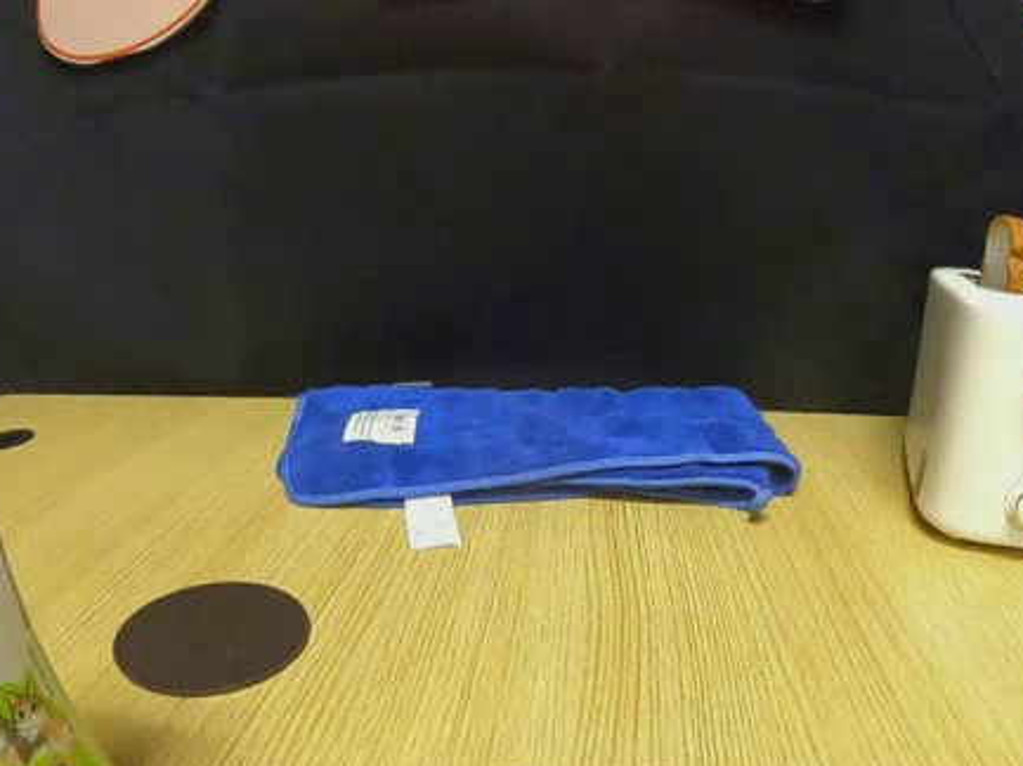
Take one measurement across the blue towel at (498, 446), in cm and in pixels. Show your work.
Real size ≈ 36.0 cm
Edges: (287, 444), (785, 449)
Size in the image = √((785 - 287)² + (449 - 444)²) = 498 px
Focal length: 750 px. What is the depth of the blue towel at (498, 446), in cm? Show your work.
Depth = focal length · real size / size in the image = 750 · 36.0 / 498 = 54.2 cm
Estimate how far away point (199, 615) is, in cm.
33.3
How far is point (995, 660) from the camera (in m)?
0.298
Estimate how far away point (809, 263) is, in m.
0.573
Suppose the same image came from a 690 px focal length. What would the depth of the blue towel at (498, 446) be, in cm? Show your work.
Depth = focal length · real size / size in the image = 690 · 36.0 / 498 = 49.9 cm
